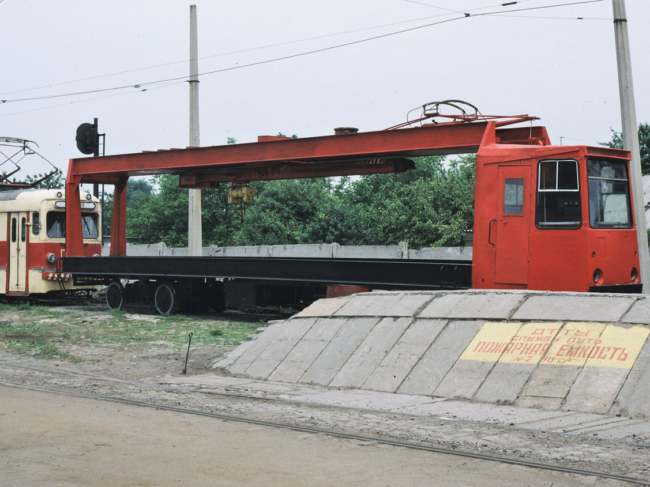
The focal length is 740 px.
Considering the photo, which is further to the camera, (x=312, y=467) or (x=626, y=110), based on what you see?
(x=626, y=110)

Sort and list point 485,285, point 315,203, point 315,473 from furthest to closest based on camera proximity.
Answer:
point 315,203 > point 485,285 > point 315,473

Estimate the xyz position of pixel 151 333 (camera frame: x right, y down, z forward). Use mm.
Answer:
(-3664, 1911, 15581)

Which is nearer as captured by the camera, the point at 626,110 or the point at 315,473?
the point at 315,473

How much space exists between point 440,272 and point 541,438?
22.0 feet

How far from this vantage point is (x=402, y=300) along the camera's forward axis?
36.7 ft

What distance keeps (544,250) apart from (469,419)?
196 inches

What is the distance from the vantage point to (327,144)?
1551cm

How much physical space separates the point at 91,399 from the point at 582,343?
5782mm

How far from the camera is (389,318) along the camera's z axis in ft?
35.1

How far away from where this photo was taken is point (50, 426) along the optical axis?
278 inches

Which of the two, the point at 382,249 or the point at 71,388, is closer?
the point at 71,388

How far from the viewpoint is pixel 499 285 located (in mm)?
12196

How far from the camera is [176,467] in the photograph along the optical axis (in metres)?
5.67

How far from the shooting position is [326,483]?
528cm

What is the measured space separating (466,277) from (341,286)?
2641mm

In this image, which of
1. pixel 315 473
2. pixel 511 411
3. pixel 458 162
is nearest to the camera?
pixel 315 473

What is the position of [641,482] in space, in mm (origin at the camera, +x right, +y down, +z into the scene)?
(2262, 1707, 5360)

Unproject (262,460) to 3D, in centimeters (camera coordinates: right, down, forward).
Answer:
(-50, 174, 592)

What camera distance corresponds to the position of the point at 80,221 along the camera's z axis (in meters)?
21.3

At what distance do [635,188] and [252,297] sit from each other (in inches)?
341

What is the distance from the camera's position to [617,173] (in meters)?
12.2

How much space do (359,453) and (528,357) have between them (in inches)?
134
